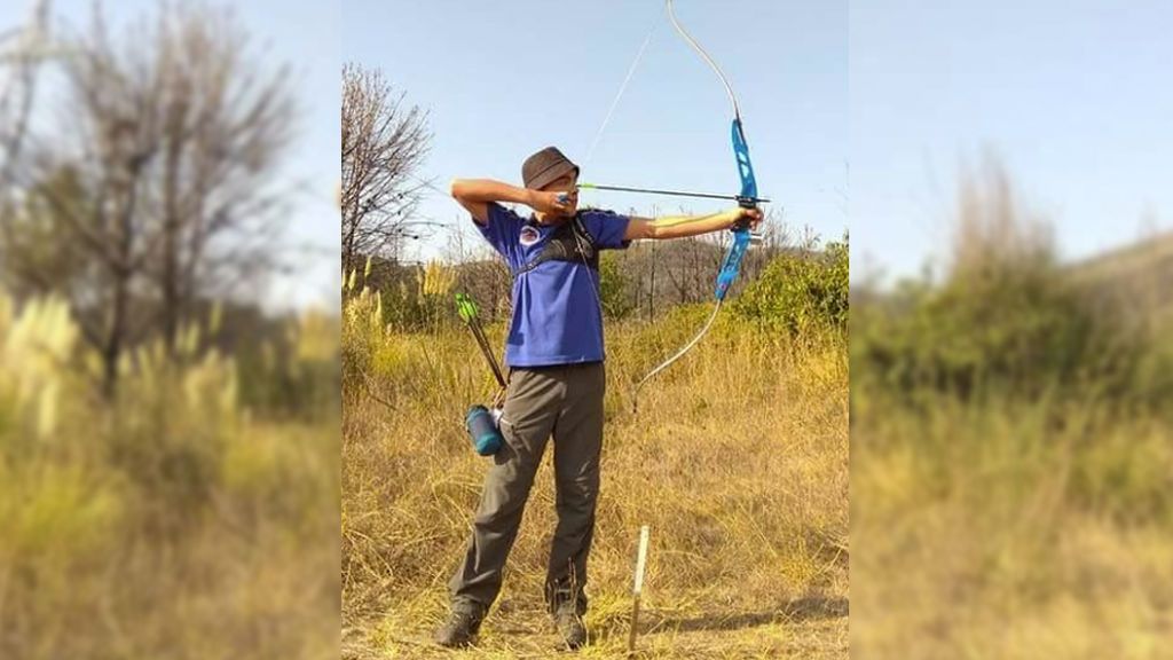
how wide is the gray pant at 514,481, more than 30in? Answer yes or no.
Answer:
No.
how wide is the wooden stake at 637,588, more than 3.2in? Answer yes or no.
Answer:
No.
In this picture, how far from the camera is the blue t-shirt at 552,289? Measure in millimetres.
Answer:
Looks like 3195mm.
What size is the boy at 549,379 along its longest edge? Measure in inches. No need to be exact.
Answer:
About 64in, I think.
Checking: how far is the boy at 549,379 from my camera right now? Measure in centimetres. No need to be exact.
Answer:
About 320cm.
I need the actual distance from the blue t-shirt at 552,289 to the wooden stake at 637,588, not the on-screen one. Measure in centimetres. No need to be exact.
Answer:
~99cm
